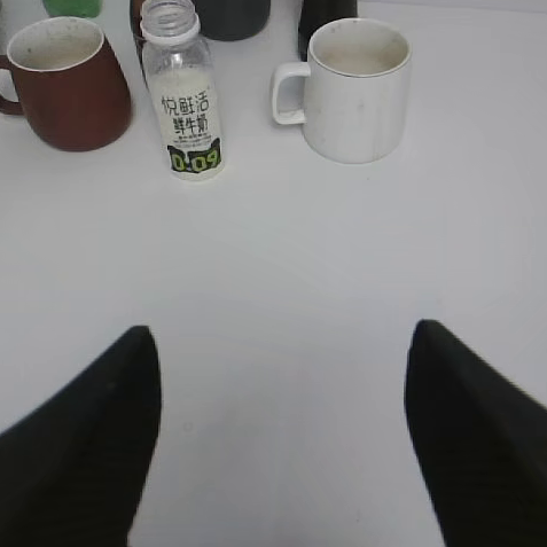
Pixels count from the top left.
1. For a vector drawn from the white mug at (359, 122) to the red-brown mug at (71, 87) in image coordinates, does its horizontal component point left or right?
Left
2. If something is placed just right of the white mug at (359, 122) in the picture, is it on the side of the white mug at (359, 122) that faces the red-brown mug at (71, 87)?
No
